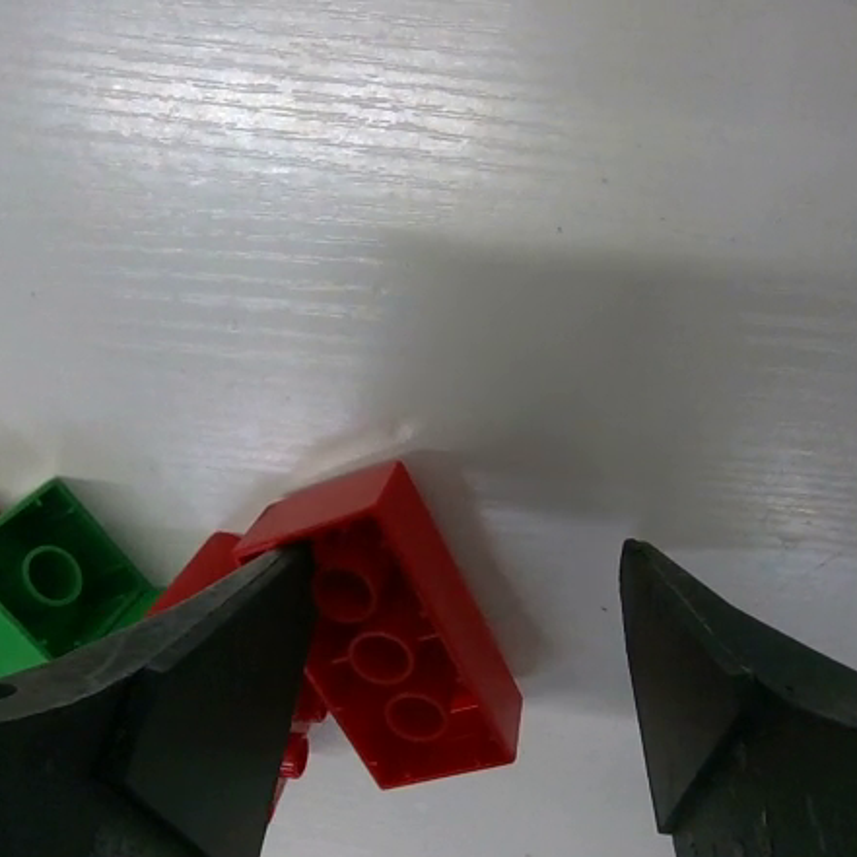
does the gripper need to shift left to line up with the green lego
yes
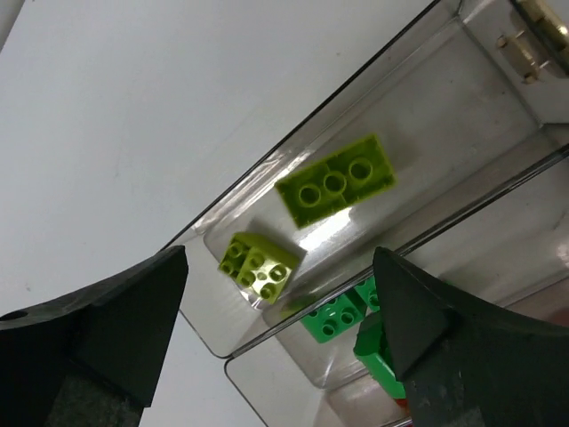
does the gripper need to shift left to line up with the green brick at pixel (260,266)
yes
